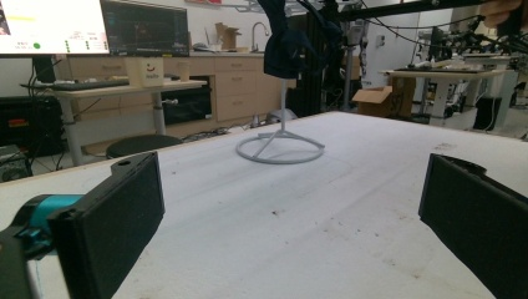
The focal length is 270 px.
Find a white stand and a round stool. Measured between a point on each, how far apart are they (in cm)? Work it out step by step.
White stand: pixel (280, 133), depth: about 48.2 cm
Round stool: pixel (136, 145), depth: about 116.9 cm
Offset in the image plane: about 58.3 cm
Depth offset = 116.9 - 48.2 = 68.7 cm
Straight-line distance = sqrt(offset in the image plane^2 + depth offset^2) = sqrt(58.3^2 + 68.7^2) = 90.1 cm
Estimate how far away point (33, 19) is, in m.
1.258
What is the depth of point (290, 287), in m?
0.167
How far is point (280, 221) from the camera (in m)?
0.237
